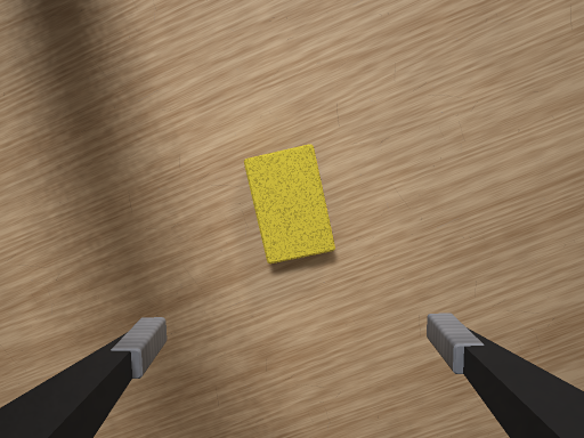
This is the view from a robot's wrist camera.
Tell me how to nudge the arm so it's aiming right at the sponge.
Answer: Left: 0.3 cm / up: 1.0 cm
Range to the sponge?
Answer: 40.1 cm
in gripper frame, up/down to pixel (565,129)?
Answer: Up: 7.9 cm
